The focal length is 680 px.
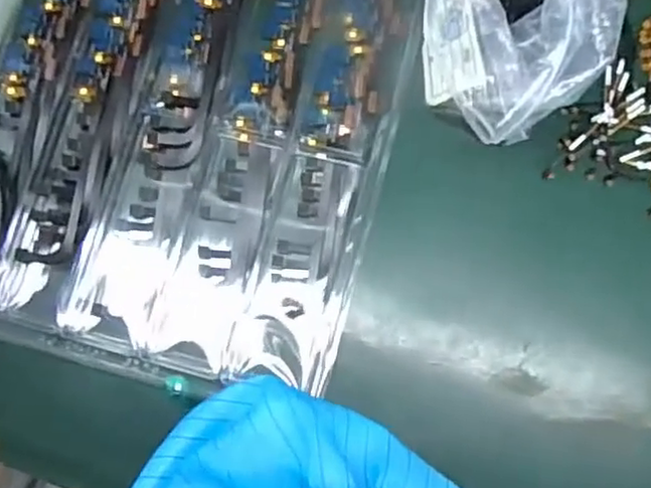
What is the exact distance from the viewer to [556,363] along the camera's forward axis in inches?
13.47

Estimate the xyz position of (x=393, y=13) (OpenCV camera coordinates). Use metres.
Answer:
(0.036, -0.125, 0.375)

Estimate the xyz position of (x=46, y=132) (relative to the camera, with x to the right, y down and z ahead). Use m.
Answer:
(-0.149, -0.060, 0.355)

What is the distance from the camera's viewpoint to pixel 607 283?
0.349 metres

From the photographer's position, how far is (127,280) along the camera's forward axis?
1.144 feet

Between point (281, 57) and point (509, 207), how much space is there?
0.145 metres

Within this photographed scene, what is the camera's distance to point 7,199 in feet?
1.140

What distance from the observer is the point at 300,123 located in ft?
1.186

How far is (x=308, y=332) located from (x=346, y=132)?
0.352 ft

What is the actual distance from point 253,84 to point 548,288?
18.8 cm

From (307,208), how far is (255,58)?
0.089 m

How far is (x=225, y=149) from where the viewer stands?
1.177 ft

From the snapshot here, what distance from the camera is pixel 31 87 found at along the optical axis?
35.9cm

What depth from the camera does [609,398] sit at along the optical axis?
1.101ft

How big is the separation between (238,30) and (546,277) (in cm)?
20.9

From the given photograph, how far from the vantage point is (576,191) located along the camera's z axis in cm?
35.6

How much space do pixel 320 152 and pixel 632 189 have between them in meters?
0.160

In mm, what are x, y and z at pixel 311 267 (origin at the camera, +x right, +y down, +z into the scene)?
(-8, 12, 348)
